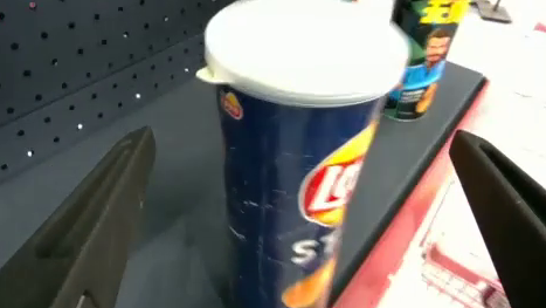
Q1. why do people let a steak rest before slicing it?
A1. resting helps the meat hold on to more of its juices when you cut it.

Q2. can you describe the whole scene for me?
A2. a dark blue lay's canister with a white lid stands on a dark grey shelf, between the two dark fingers of a gripper. behind it to the right is another colorful canister with a bearded man's face on it. there's a dark panel full of small holes on the left, and a red strip runs along the shelf's edge on the right.

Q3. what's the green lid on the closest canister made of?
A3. the lid on the closest canister is actually white, and it looks like plastic.

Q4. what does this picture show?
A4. it shows a gripper's fingers on either side of a lay's canister on a dark shelf, with another canister behind it.

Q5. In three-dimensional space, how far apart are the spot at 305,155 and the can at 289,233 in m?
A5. 0.045

